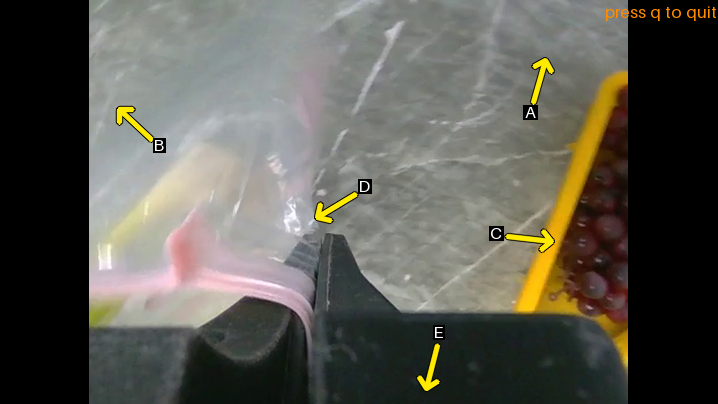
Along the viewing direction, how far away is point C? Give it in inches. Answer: 15.7
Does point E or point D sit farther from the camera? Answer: point D
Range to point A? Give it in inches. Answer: 17.9
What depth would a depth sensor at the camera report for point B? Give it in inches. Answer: 19.0
